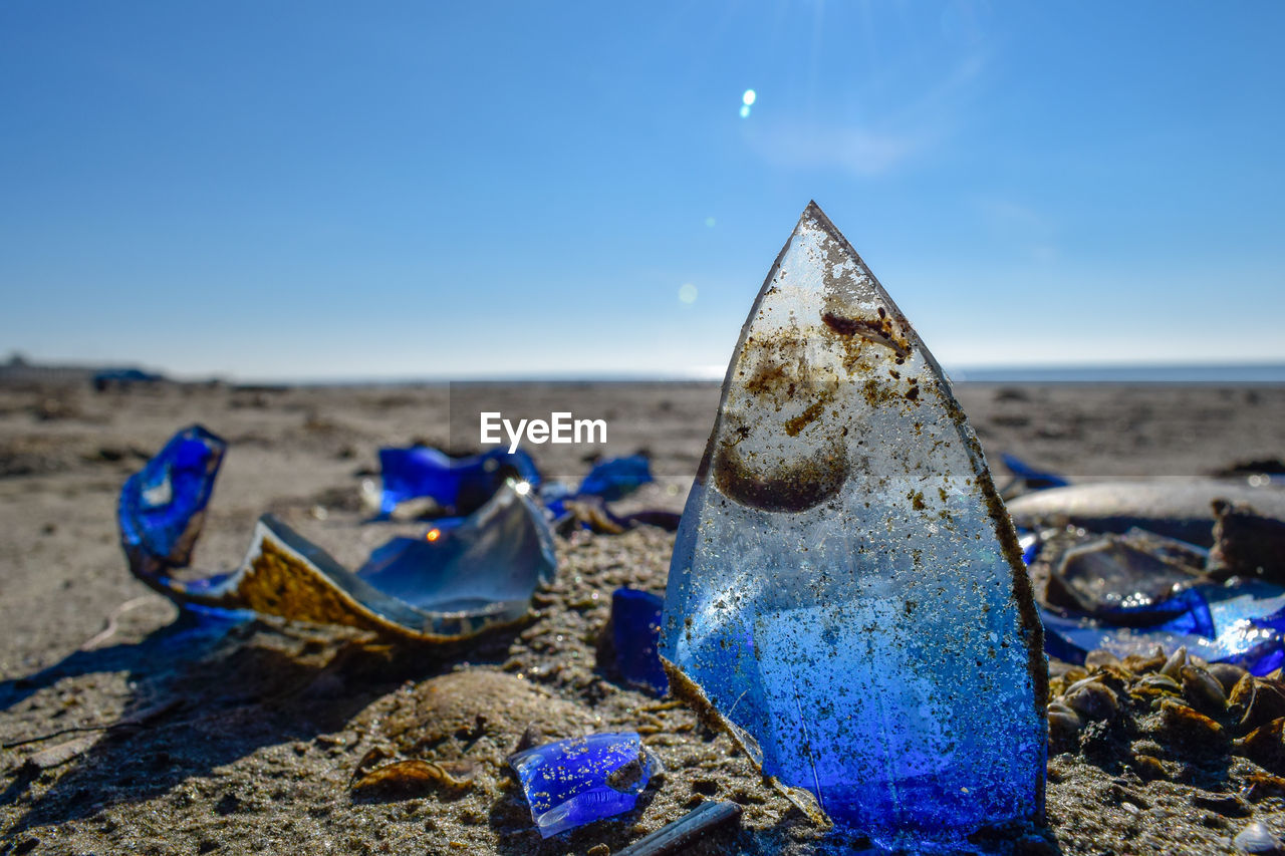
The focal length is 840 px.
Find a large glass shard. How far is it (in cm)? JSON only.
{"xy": [856, 570], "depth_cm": 11.2}
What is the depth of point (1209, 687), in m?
0.127
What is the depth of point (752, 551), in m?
0.115
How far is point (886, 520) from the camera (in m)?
0.111
